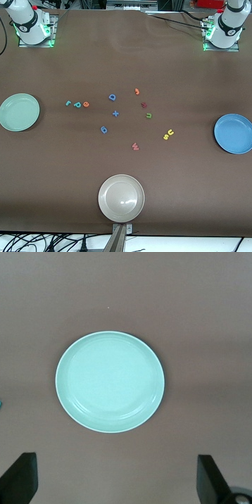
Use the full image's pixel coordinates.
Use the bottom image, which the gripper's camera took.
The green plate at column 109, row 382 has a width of 19.9 cm.
